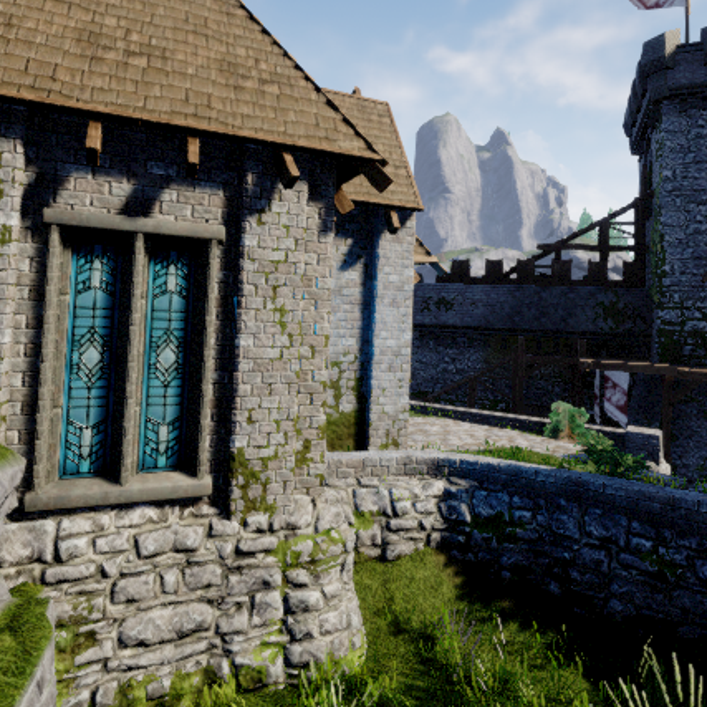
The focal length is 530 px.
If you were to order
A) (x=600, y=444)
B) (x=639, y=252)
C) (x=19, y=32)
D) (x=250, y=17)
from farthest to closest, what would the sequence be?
1. (x=639, y=252)
2. (x=600, y=444)
3. (x=250, y=17)
4. (x=19, y=32)

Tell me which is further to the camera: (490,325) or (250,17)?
(490,325)

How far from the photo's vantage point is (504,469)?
10.5m

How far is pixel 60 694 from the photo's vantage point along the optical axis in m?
7.08

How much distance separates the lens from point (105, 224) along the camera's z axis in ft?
23.4

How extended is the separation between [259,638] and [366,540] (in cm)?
256

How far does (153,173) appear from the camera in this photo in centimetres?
741

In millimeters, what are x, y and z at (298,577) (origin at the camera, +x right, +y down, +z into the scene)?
(-808, 3281, 8380)

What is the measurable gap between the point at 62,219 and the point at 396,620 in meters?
8.21

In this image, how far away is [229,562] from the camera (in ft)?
26.3

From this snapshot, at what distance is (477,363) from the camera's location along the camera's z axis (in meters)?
32.7

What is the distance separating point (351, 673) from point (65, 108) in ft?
29.3

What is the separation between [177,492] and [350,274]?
606 cm

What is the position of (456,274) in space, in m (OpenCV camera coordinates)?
(6.55, -5.17, 33.25)

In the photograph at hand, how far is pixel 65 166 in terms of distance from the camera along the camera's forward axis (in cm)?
699

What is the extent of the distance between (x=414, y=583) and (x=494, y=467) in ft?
8.43

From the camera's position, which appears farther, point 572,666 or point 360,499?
point 360,499

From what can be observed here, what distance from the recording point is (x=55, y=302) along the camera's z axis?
7.11m

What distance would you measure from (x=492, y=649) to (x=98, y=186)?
9364 mm

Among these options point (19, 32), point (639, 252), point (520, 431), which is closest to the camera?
point (19, 32)

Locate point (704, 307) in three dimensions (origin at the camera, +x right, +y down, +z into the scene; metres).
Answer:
(17.79, -2.44, 26.47)

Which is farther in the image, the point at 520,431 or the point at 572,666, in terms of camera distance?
the point at 520,431

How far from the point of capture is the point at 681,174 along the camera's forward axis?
26.4 metres
